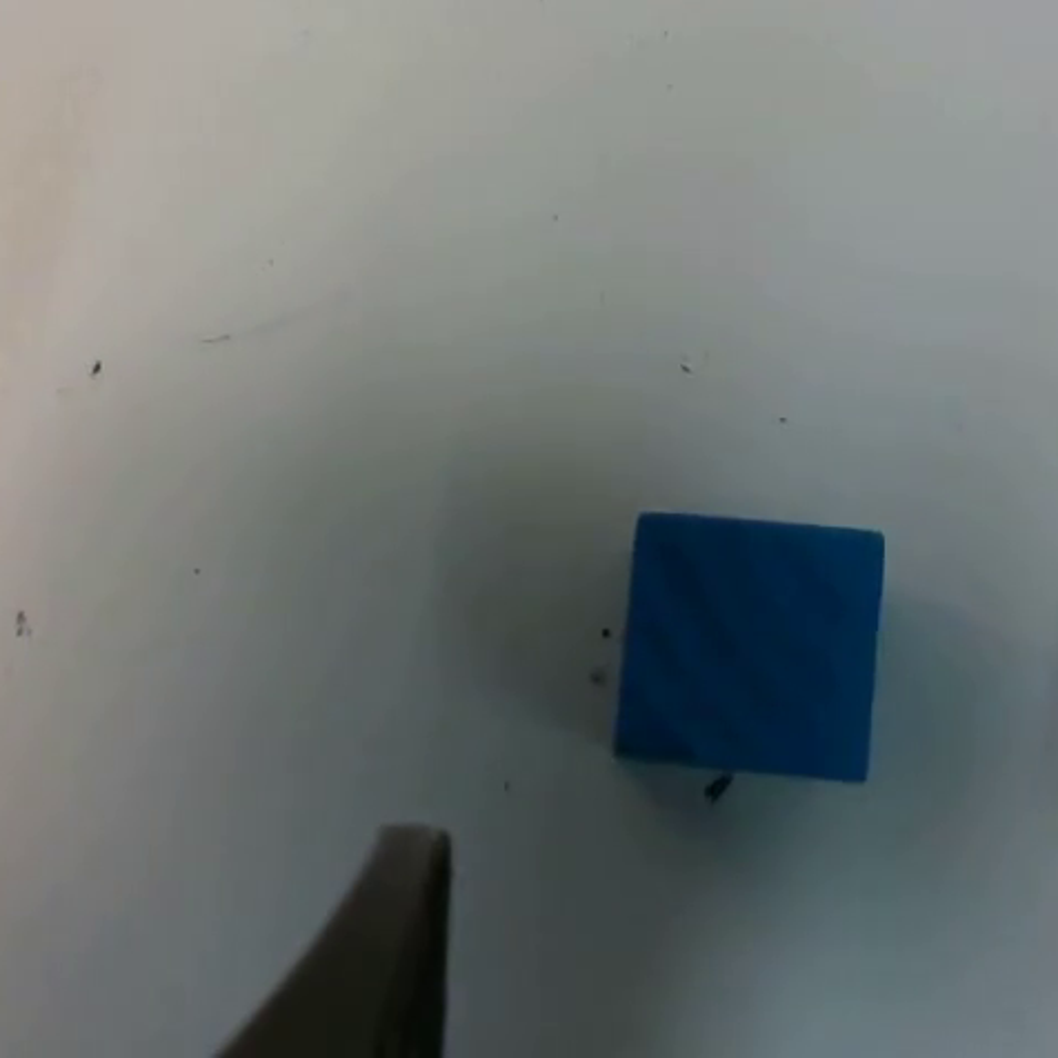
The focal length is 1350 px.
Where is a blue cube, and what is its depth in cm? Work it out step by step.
Pixel: (754, 614)
Endpoints: (628, 635), (874, 657)
Size in pixels = √((874 − 628)² + (657 − 635)²) = 247 px
Actual size ≈ 4.5 cm
Depth = focal length × actual size ÷ size in pixels = 1350 × 4.5 ÷ 247 = 24.6 cm
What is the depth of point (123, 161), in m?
0.33
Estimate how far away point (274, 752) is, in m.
0.30
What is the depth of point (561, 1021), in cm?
29.0
